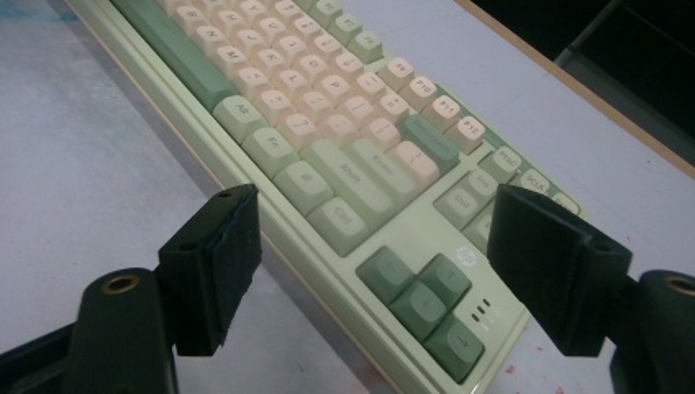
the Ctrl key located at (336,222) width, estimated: 0.02 m
